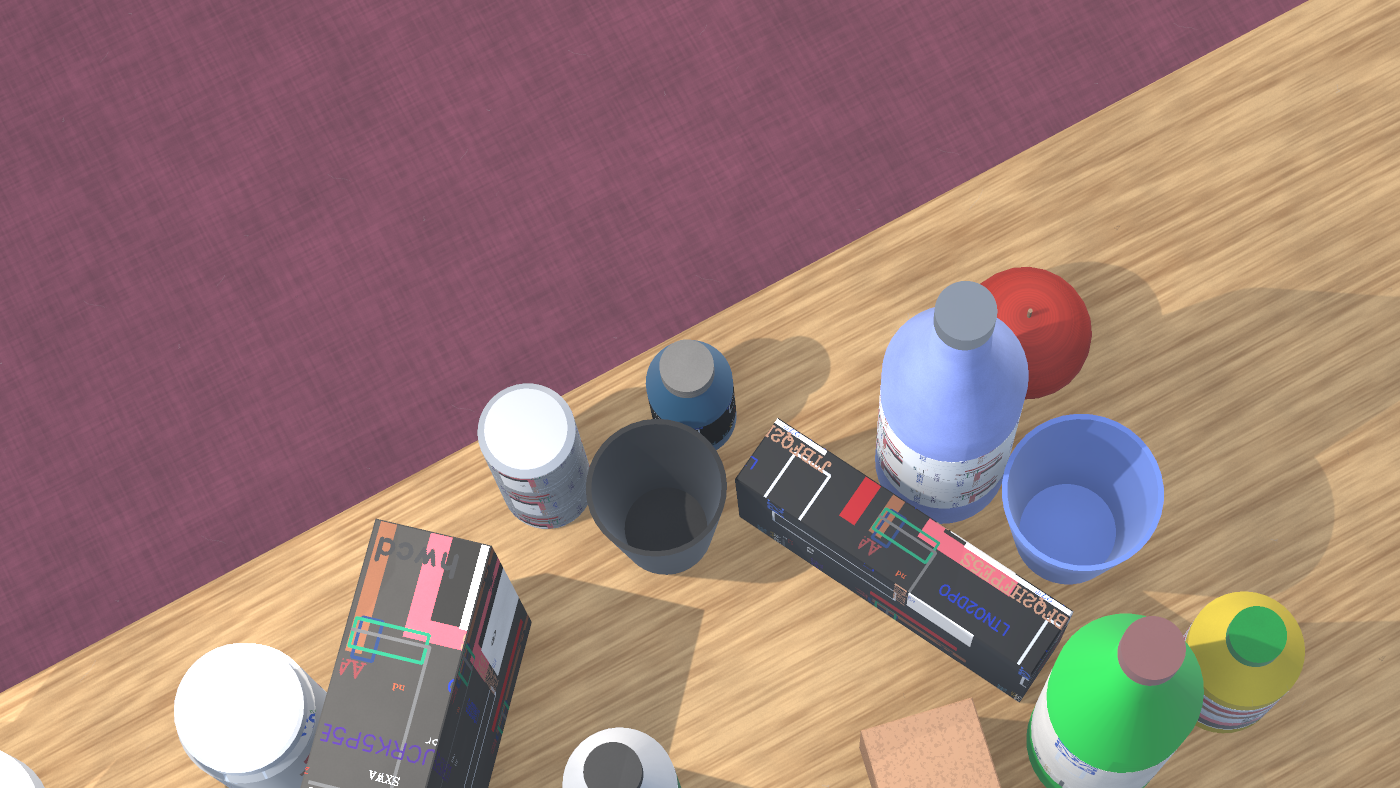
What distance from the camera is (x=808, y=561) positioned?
1656 millimetres

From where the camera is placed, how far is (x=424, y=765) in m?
1.425

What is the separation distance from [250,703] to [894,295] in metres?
0.456

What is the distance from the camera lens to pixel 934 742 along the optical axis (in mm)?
1563

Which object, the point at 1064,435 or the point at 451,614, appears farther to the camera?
the point at 1064,435

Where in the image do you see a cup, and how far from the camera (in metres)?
[1081,497], 1.659 metres

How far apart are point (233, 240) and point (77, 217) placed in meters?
0.137

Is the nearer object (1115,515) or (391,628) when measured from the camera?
(391,628)

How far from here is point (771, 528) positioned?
163.7cm

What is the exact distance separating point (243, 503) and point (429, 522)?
75.5 cm

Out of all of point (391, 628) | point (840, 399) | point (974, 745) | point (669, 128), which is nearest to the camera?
point (391, 628)

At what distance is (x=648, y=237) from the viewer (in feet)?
8.014

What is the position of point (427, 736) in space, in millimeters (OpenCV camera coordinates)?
(-135, 170, 1428)

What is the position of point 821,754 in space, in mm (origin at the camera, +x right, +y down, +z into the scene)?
(69, 204, 1631)

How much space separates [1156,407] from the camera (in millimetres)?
1675

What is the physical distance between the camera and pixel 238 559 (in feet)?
7.822

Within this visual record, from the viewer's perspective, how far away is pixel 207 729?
1503 millimetres

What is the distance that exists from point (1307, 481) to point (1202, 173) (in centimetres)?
19.5
